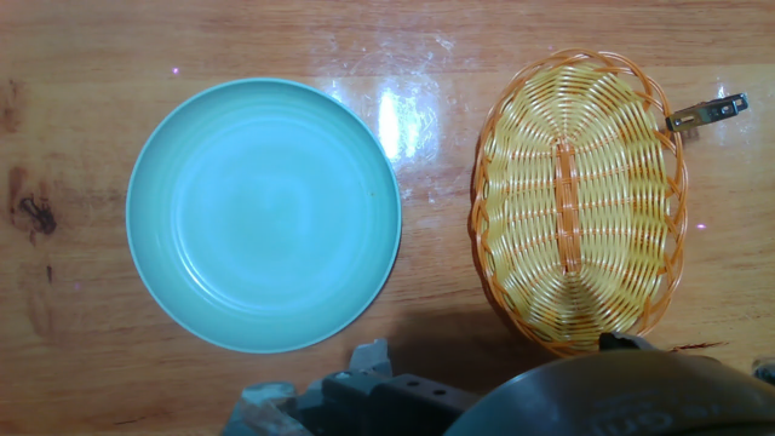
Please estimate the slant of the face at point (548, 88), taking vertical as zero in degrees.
approx. 52 deg
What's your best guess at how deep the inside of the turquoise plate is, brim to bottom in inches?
approx. 0.9 inches
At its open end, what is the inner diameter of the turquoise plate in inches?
approx. 7.5 inches
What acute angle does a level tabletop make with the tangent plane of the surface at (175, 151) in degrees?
approx. 34 deg
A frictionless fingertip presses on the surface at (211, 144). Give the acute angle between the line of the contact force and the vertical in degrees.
approx. 13 deg
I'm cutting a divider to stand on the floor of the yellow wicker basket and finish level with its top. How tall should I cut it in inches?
approx. 1.1 inches
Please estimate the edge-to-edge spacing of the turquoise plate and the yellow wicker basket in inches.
approx. 2.0 inches
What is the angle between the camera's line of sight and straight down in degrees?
approx. 1 deg
